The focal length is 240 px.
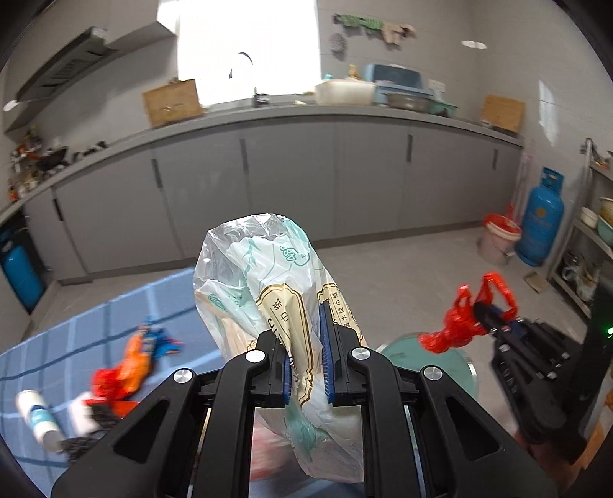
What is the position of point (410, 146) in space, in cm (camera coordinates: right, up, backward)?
(55.9, 55.1, -106.9)

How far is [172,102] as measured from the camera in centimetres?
104.0

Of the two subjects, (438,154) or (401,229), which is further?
(401,229)

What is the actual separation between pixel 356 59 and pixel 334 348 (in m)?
1.81

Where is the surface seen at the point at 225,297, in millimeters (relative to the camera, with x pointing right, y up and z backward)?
(-43, -25, -123)

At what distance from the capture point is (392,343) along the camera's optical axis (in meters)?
0.37

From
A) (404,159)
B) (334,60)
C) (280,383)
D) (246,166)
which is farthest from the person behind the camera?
(334,60)

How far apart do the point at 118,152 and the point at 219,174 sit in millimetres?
548

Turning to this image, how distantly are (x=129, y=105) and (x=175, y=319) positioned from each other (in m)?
1.68

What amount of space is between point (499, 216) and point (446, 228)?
0.41 metres

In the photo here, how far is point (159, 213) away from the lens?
102.9 centimetres

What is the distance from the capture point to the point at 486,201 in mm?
1364

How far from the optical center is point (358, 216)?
4.122 feet

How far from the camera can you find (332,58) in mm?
1195

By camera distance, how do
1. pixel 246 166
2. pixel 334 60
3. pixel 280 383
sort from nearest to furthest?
pixel 280 383 → pixel 246 166 → pixel 334 60

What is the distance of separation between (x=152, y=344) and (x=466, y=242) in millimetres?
1716

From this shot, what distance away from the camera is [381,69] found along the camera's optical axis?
1100 millimetres

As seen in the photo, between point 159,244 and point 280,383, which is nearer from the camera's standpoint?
point 280,383

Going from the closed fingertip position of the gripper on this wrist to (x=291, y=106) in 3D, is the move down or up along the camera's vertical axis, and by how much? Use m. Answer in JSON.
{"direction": "up", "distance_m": 0.658}

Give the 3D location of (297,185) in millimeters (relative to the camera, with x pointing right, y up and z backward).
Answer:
(-30, 317, -1099)

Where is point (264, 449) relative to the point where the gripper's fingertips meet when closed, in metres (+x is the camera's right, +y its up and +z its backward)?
(-0.032, -0.126, -0.010)

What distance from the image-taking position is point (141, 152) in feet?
2.77

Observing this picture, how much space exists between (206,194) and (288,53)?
1.10 metres

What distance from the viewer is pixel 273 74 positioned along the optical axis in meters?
1.23

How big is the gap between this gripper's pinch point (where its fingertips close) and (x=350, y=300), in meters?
0.94

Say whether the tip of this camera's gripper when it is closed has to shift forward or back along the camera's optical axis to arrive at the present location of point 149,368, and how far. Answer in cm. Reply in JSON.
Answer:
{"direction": "forward", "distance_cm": 11.1}

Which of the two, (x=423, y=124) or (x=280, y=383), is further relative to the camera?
(x=423, y=124)
